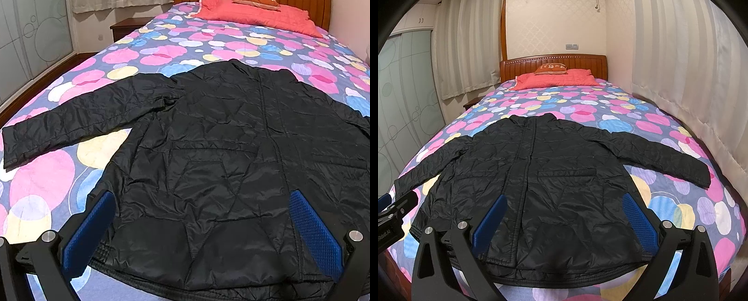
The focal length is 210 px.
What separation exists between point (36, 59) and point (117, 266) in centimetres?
230.2

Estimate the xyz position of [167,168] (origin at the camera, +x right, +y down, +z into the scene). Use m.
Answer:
(-0.026, 0.028, 0.317)

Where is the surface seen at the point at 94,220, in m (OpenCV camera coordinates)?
(-0.041, 0.032, 0.086)

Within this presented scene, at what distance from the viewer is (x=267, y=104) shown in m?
0.45

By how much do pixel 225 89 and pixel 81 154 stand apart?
349 mm

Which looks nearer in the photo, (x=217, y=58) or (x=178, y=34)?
(x=217, y=58)

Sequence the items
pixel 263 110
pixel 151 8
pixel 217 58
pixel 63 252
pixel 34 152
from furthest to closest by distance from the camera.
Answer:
1. pixel 151 8
2. pixel 217 58
3. pixel 263 110
4. pixel 34 152
5. pixel 63 252

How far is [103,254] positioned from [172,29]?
43.44 inches

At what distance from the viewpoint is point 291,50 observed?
0.79m

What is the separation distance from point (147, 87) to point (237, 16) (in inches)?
45.66

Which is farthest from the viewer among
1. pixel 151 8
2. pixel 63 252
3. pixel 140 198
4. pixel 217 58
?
pixel 151 8

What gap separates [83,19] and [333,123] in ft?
8.47

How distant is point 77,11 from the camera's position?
1770 millimetres

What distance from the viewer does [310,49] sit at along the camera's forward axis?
2.756ft

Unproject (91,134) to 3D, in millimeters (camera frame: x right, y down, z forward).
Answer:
(-183, -28, 380)

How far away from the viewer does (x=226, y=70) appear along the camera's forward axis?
0.52 metres

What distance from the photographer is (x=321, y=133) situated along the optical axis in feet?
1.24

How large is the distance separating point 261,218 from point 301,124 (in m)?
0.27

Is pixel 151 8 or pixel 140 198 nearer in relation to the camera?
pixel 140 198

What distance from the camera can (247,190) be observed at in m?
0.27

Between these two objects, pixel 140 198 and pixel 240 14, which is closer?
pixel 140 198

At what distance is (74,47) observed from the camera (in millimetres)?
2126

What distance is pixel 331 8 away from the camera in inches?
47.82
